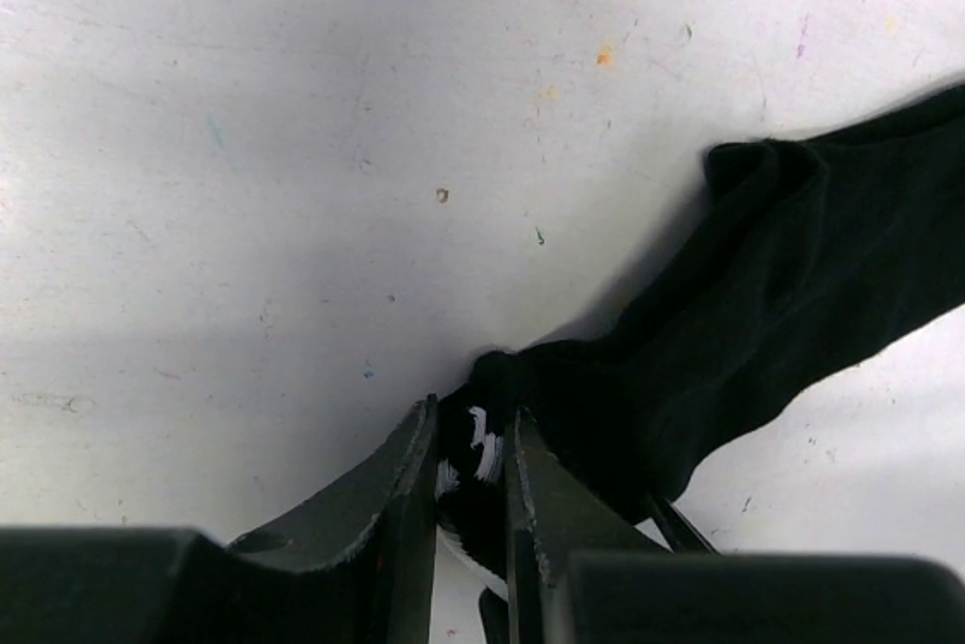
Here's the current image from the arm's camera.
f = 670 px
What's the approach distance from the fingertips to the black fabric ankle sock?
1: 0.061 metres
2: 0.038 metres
1: 0.061 metres
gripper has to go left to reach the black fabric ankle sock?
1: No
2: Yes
1: No
